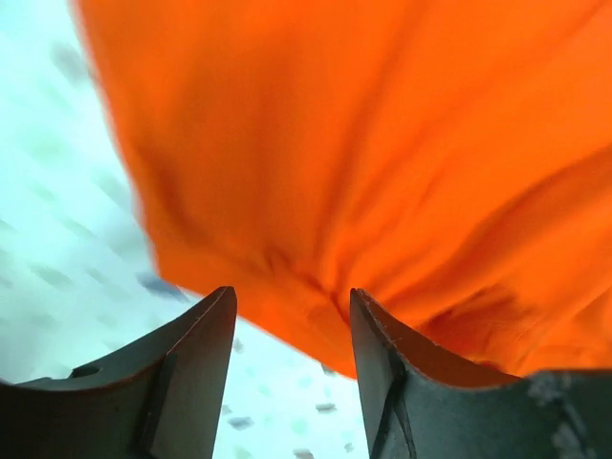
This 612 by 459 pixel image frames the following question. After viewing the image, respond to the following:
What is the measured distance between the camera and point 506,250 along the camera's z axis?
0.622 feet

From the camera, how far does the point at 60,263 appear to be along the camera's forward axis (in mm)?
174

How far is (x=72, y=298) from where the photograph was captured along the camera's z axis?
185 mm

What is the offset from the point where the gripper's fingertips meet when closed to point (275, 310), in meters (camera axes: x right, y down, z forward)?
(-0.011, 0.017, 0.050)

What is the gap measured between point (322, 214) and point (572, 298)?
15.6 cm

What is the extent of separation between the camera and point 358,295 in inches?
5.13

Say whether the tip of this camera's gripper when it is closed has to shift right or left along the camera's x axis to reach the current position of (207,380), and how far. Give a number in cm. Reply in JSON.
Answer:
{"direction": "left", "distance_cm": 2.1}

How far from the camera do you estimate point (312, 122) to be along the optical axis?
151 millimetres

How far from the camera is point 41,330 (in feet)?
0.63

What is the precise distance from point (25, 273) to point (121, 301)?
45 millimetres

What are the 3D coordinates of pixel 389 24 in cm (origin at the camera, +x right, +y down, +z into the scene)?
(2.8, -7.7, 13.6)

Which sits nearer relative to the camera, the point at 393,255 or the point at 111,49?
the point at 111,49

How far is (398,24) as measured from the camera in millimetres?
136

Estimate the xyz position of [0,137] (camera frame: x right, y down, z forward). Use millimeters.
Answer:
(-122, -37, 144)

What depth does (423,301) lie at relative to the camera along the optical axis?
0.20 metres

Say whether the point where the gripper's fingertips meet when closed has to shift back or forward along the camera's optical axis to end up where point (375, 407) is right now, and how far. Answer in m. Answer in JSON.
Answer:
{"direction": "back", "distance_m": 0.058}

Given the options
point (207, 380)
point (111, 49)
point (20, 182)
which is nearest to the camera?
point (207, 380)

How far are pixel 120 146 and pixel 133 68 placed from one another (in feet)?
0.10

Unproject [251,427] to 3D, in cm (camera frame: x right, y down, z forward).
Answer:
(-4.1, 13.2, 24.9)

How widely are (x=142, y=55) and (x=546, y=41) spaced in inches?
6.07

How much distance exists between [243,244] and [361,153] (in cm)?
7.0

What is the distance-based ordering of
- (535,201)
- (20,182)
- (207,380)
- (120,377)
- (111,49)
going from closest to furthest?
(120,377) < (207,380) < (111,49) < (20,182) < (535,201)

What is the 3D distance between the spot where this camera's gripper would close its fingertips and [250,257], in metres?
0.04

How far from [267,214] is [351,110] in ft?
0.19

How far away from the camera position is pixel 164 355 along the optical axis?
8.1cm

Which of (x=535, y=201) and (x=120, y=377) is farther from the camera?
(x=535, y=201)

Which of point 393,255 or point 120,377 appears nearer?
point 120,377
